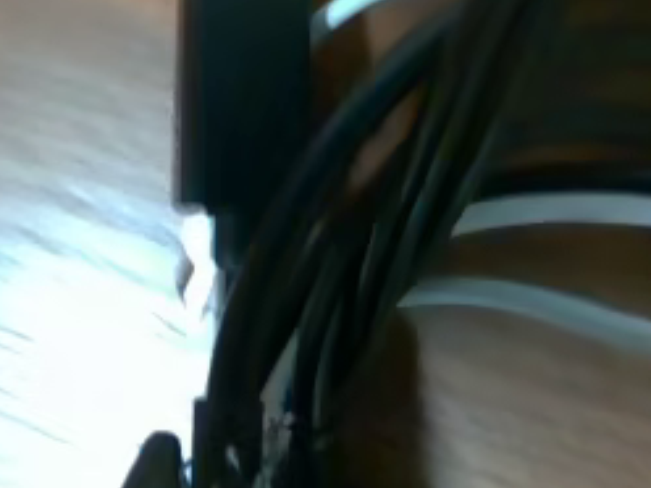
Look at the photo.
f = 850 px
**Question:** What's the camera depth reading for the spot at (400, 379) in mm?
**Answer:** Roughly 122 mm.

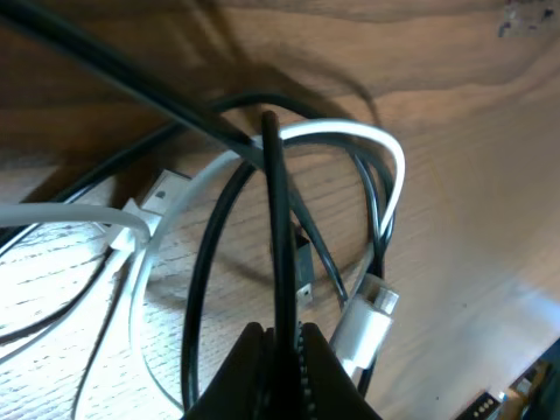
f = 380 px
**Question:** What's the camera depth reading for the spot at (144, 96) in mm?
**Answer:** Roughly 92 mm.

